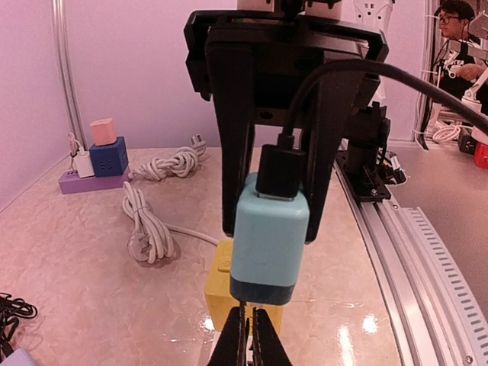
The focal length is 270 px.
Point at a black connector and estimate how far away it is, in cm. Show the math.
Pixel: (279, 171)
Edges: (276, 196), (286, 135)
Size in the image = sqrt((286 - 276)^2 + (196 - 135)^2) = 62 px
True size ≈ 2.1 cm
Distance from the camera = focal length * true size / size in the image = 270 * 2.1 / 62 = 9.1 cm
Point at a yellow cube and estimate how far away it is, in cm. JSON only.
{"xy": [217, 286], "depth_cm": 18.6}
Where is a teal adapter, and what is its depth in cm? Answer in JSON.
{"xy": [268, 236], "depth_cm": 9.0}
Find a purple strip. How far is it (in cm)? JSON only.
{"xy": [84, 181], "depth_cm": 47.4}
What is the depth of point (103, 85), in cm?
67.2
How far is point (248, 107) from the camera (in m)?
0.10
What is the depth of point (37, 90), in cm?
54.5
